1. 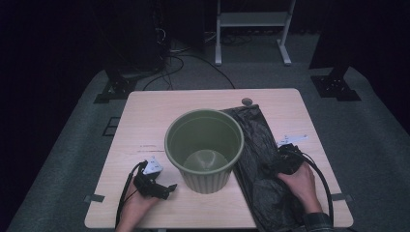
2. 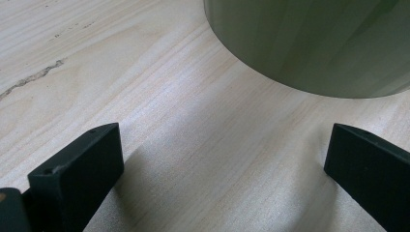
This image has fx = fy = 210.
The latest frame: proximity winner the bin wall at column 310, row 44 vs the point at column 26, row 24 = the bin wall at column 310, row 44
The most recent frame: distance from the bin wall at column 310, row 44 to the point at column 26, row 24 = 176 millimeters
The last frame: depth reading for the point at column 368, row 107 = 112 millimeters
